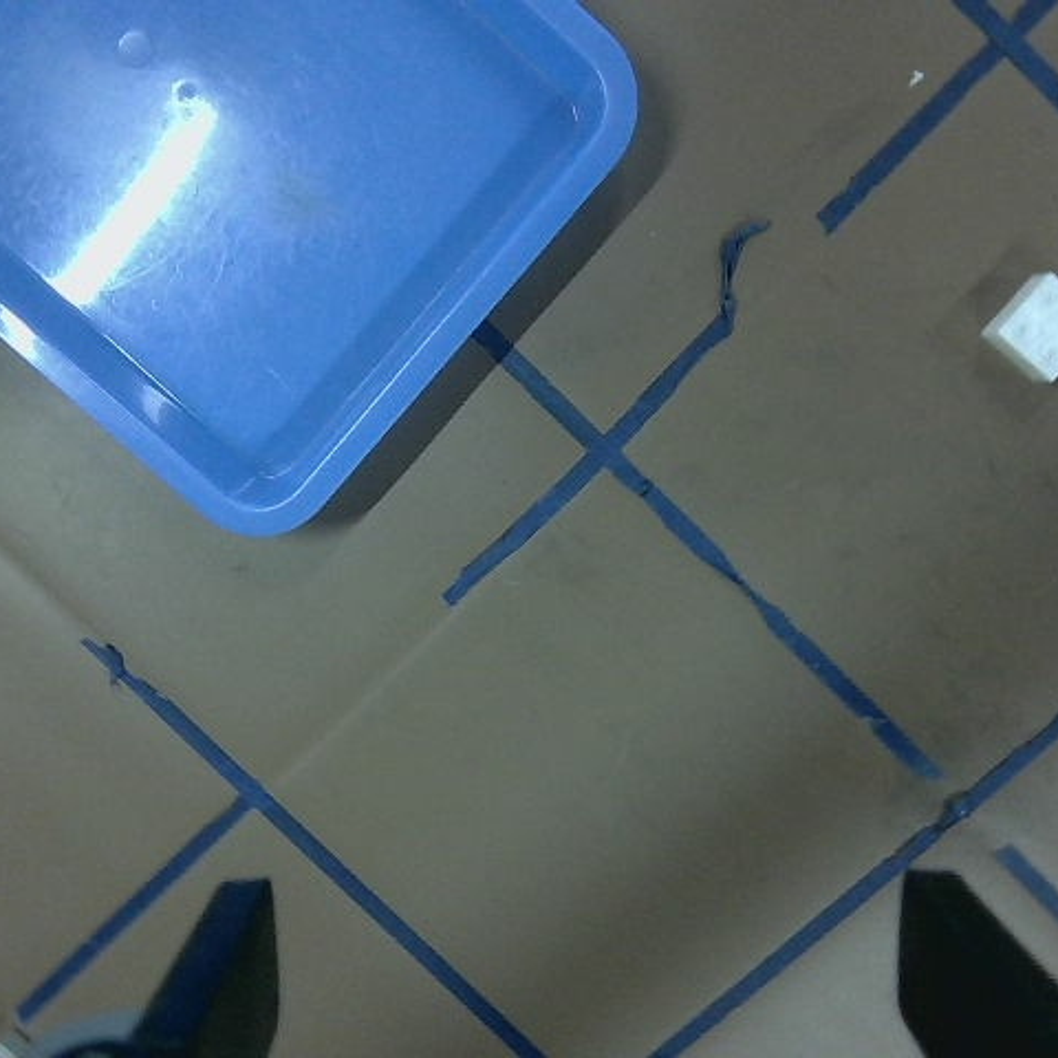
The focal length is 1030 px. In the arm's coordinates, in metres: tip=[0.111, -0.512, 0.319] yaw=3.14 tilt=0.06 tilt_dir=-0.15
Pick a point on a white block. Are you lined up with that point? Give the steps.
White block: at (1048, 325)
Where the gripper would land: (575, 582)
Offset right in the picture ≈ 0.198 m
Offset up in the picture ≈ 0.109 m
Picture right, in the arm's axes = (cos(yaw), sin(yaw)) = (cos(3.14), sin(3.14)) = (-1.000, 0.002)
Picture up, in the arm's axes = (-sin(yaw), cos(yaw)) = (-0.002, -1.000)
Move = offset right * picture right + offset up * picture up = 0.198 * (-1.000, 0.002) + 0.109 * (-0.002, -1.000) = (-0.198, -0.109) m
New position = tip + move = (0.111, -0.512) + (-0.198, -0.109) = (-0.087, -0.621) m
Distance to move = sqrt((-0.198)^2 + (-0.109)^2) = 0.226 m
Lined up (within 0.02 m)? 0.226 >= 0.02, so no
